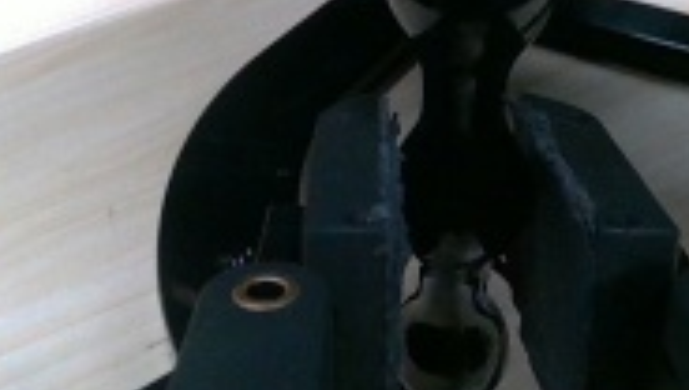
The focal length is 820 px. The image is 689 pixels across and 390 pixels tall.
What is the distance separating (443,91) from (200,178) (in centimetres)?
15.6

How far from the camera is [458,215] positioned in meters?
0.093

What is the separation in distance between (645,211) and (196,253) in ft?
0.501

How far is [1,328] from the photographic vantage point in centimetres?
22.0

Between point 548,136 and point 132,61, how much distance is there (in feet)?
0.803

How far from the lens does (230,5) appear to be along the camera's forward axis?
0.340 metres

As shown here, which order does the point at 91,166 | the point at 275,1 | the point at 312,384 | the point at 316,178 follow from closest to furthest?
the point at 312,384, the point at 316,178, the point at 91,166, the point at 275,1

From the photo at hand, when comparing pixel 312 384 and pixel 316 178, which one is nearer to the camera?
pixel 312 384

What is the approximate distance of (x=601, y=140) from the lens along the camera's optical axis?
9.2 cm

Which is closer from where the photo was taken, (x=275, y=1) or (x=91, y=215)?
(x=91, y=215)

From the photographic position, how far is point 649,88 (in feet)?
0.942

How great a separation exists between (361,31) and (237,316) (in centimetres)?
23.4

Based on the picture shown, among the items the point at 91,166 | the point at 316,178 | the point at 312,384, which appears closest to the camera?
the point at 312,384

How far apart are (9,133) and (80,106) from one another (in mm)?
25

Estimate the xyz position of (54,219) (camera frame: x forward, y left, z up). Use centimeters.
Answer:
(24.9, 8.7, -0.7)

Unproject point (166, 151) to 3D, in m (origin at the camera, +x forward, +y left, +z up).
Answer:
(0.271, 0.058, 0.015)

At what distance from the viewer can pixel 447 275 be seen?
0.096 meters

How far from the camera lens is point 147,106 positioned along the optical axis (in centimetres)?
29.0

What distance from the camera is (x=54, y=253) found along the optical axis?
0.784ft

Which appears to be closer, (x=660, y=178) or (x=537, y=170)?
(x=537, y=170)

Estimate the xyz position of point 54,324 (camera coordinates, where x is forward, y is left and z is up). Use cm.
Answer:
(22.0, 7.6, -3.3)

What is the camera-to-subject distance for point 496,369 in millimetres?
100

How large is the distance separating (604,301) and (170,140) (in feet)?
0.714
